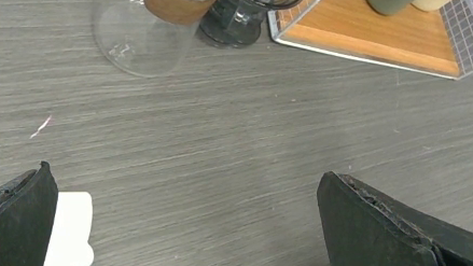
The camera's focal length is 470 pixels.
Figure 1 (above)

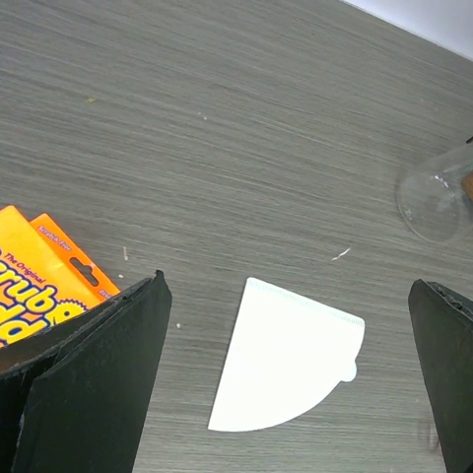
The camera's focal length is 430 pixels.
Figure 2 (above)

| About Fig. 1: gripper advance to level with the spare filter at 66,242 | 7.0 cm |
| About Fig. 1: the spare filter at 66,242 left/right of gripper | Left |
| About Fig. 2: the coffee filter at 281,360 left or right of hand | Left |
